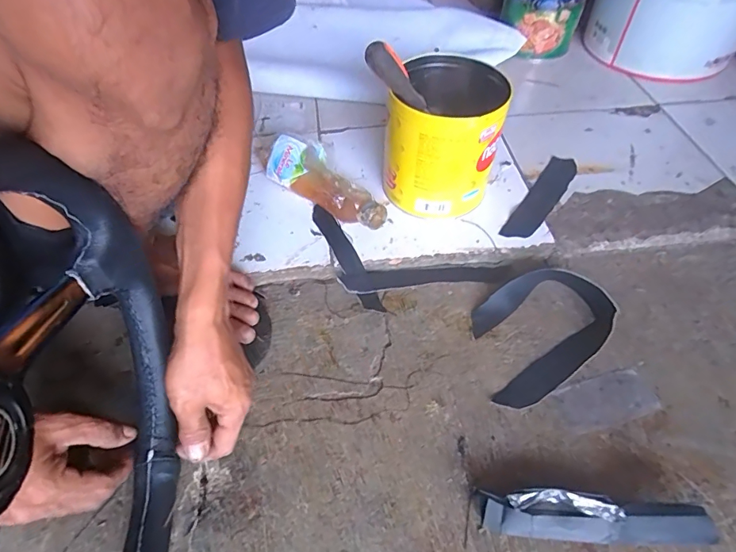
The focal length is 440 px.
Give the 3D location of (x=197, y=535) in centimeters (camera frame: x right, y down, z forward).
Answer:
(-14.9, 22.6, 38.3)

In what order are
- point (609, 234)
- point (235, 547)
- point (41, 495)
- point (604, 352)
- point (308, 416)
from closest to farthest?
point (41, 495) → point (235, 547) → point (308, 416) → point (604, 352) → point (609, 234)

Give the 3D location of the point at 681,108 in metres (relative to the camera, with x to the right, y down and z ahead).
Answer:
(0.542, -0.291, 0.785)

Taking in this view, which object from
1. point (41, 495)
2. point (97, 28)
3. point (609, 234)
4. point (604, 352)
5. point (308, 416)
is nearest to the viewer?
point (97, 28)

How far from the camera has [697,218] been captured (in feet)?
2.043

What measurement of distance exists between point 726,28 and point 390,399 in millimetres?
828

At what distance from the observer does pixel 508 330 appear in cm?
52.5

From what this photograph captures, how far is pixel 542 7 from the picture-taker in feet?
2.631

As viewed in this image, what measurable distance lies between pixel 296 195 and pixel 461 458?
1.322ft

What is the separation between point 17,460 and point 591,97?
2.980ft

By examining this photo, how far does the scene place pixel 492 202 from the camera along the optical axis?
24.90 inches

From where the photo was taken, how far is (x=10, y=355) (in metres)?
0.292

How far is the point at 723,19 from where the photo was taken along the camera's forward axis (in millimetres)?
743

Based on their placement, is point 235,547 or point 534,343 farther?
point 534,343

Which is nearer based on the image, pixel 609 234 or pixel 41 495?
pixel 41 495

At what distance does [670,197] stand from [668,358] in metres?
0.260

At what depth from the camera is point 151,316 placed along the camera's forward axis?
0.407m

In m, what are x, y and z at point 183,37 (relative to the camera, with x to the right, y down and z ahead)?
(-0.082, -0.106, 0.194)

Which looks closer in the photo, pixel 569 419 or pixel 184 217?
pixel 184 217

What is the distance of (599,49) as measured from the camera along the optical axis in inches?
33.45

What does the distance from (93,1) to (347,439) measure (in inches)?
15.33

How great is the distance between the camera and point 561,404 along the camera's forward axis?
46.8 centimetres

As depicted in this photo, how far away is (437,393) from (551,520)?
5.81 inches
